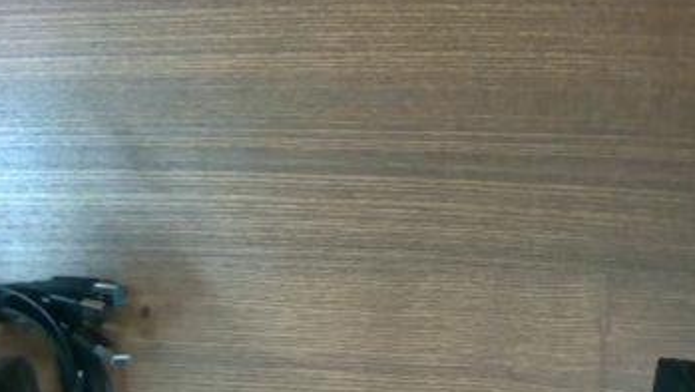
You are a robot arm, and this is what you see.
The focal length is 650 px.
Where along the depth axis is pixel 243,102, counting from the camera? -> roughly 35.1 cm
How far are pixel 243,102 and pixel 658,104 from each other? -> roughly 21.9 cm
Tell me how far into the scene pixel 484,259 sits, measured from the camera. -> roughly 33.2 cm
How far is pixel 472,130 to pixel 568,277? -> roughly 8.9 cm
What's the camera depth reading for pixel 472,130? -> roughly 33.9 cm
I'd like the distance from the camera to pixel 658,104. -> roughly 33.2 cm
what depth is pixel 470,124 at -> roughly 33.9 cm
